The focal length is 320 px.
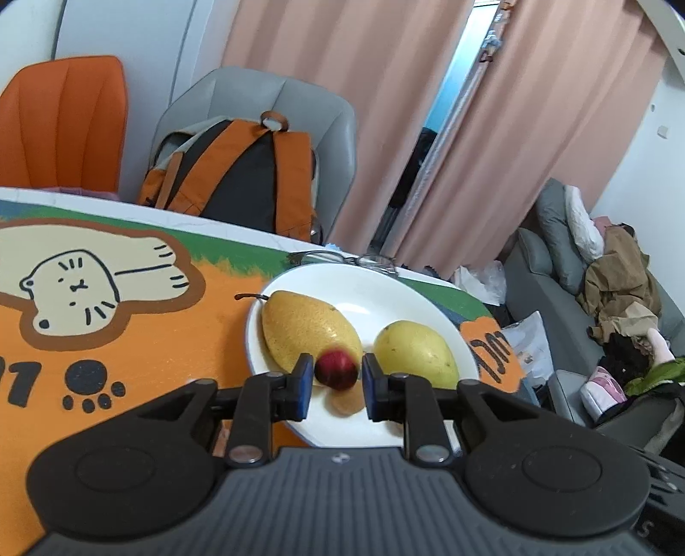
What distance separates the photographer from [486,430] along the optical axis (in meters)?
0.07

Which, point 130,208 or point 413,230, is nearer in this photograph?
point 130,208

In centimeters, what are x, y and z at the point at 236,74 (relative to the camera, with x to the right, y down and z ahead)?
(-24.6, -50.2, 60.8)

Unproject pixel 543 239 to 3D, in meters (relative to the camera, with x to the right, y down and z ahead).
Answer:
(1.305, -0.291, 1.714)

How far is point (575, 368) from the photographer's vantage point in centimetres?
118.0

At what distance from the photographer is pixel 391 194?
5.066 ft

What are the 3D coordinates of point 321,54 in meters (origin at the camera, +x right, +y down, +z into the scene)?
(-0.072, -0.952, 1.063)

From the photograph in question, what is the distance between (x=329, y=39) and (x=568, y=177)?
168.5cm

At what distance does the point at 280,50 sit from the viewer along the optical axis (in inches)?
40.44

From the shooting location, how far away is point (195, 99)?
582 millimetres

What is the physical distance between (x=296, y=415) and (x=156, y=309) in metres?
0.21

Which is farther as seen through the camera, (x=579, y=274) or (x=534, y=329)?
(x=579, y=274)

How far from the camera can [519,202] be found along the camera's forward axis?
165.1cm

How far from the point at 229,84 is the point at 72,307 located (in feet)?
2.07

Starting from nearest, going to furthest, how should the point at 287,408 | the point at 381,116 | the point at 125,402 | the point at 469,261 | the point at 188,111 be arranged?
the point at 287,408, the point at 125,402, the point at 188,111, the point at 381,116, the point at 469,261

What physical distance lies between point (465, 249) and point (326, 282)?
1733 mm

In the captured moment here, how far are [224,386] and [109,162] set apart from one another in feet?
2.67

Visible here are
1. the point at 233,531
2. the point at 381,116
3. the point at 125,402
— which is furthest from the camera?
the point at 381,116

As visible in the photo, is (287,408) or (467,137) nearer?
(287,408)

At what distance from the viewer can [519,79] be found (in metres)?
1.12

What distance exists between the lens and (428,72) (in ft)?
3.76

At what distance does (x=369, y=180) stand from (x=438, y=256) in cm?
68.1

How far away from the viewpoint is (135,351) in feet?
0.69
